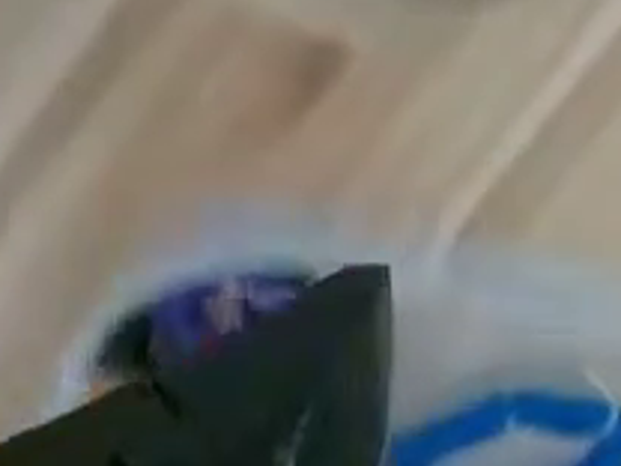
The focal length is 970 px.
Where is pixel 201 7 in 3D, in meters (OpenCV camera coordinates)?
(-0.025, -0.053, 0.233)

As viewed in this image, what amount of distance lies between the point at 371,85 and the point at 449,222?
0.042 meters

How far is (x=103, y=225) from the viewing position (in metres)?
0.241

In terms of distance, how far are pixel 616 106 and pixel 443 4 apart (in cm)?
5.8

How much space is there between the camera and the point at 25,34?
22.9 cm

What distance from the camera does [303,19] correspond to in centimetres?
23.7

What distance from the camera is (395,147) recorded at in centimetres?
24.9

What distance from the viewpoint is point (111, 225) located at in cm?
24.2

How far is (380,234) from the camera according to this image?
0.253m

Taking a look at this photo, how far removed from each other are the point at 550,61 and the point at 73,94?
119 millimetres

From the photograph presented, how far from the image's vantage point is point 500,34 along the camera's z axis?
0.246 m

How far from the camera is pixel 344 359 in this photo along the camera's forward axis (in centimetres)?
9.7

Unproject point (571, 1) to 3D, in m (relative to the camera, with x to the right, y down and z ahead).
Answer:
(0.070, -0.062, 0.247)

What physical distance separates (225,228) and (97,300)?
34 mm
